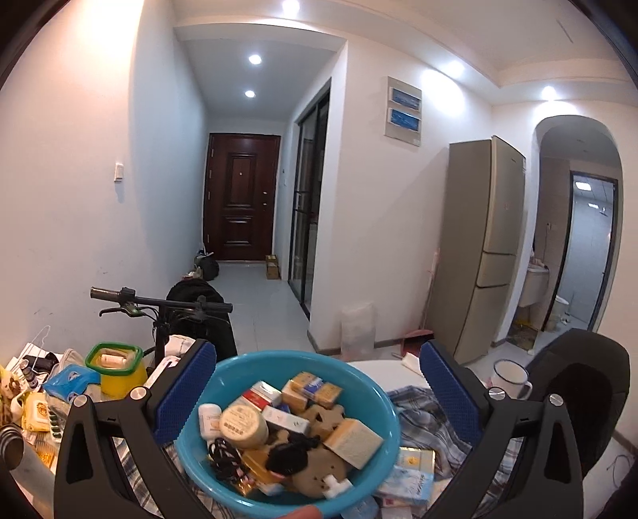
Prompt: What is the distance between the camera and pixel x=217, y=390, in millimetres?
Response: I'd estimate 379 mm.

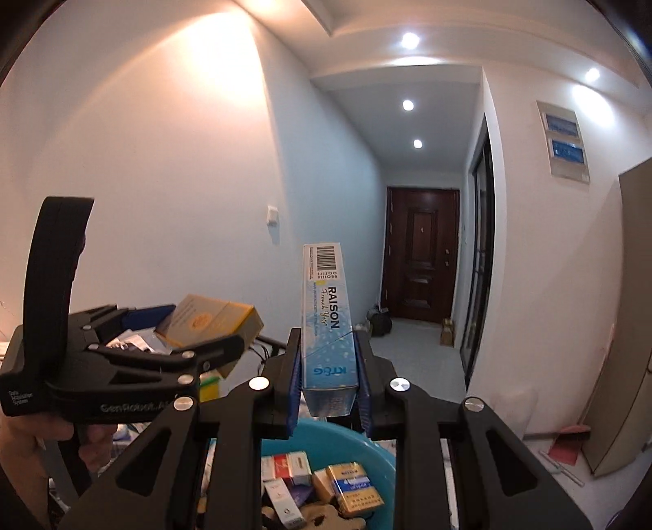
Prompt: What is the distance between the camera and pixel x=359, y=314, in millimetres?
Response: I'd estimate 3070 mm.

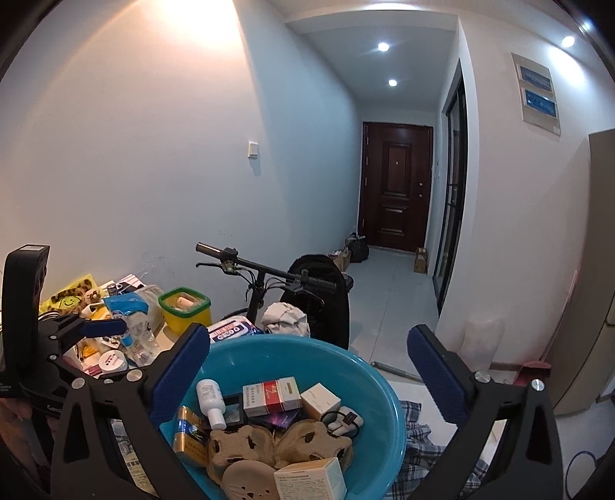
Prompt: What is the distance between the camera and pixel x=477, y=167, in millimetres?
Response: I'd estimate 986 mm.

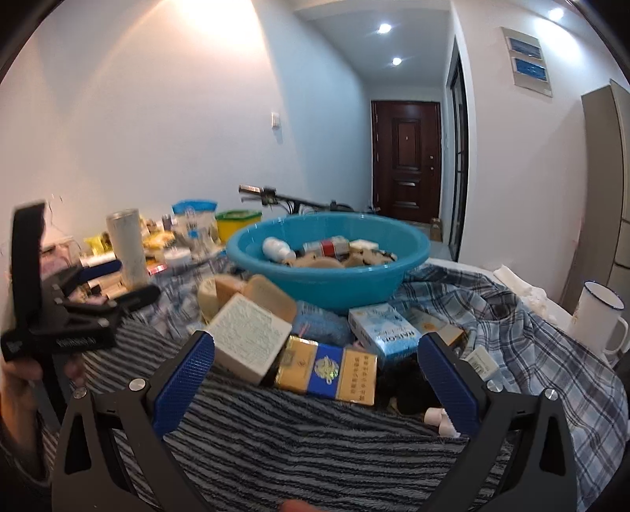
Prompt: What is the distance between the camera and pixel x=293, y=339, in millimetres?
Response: I'd estimate 215 mm.

